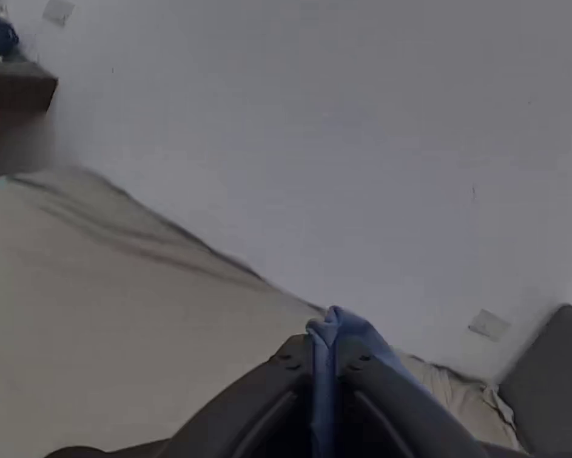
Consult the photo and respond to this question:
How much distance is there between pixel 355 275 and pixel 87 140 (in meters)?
1.16

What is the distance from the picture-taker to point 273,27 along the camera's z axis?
1006 mm

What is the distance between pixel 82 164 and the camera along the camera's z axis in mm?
1247

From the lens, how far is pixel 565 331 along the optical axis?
3.313ft

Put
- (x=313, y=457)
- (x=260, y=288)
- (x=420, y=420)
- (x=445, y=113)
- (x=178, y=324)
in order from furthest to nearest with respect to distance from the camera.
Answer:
(x=260, y=288) > (x=445, y=113) > (x=178, y=324) > (x=313, y=457) > (x=420, y=420)

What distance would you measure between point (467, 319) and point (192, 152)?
47.61 inches

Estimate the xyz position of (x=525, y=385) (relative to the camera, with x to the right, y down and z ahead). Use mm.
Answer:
(930, 663, 1076)

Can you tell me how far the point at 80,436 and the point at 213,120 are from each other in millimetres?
984

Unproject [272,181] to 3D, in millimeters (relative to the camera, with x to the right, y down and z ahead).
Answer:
(-46, -159, 1154)

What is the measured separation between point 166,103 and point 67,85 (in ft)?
1.65

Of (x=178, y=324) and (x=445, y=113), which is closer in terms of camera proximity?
(x=178, y=324)

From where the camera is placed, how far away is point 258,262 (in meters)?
1.25

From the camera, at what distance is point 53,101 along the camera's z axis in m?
1.19

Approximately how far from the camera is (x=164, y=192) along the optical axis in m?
1.23

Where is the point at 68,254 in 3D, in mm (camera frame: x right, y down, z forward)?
(-580, 81, 811)

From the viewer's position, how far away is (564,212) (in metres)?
1.03

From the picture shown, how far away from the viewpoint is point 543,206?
3.393 feet

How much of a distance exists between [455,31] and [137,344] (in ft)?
4.24

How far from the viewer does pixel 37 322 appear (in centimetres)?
59.3

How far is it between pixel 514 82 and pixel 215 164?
1.09 meters

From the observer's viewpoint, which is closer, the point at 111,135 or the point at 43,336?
the point at 43,336

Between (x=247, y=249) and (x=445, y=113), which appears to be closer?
(x=445, y=113)

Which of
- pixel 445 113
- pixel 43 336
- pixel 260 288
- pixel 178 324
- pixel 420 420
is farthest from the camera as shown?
pixel 260 288
